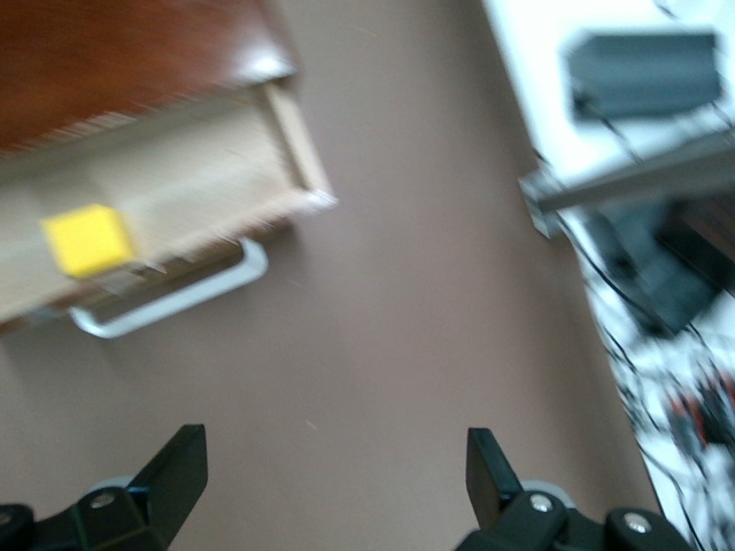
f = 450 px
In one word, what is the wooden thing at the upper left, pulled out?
Drawer
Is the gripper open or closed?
It's open.
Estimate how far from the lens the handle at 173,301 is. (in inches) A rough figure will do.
21 inches
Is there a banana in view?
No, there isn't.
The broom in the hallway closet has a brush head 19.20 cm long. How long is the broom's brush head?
19.20 cm
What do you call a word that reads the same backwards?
A palindrome
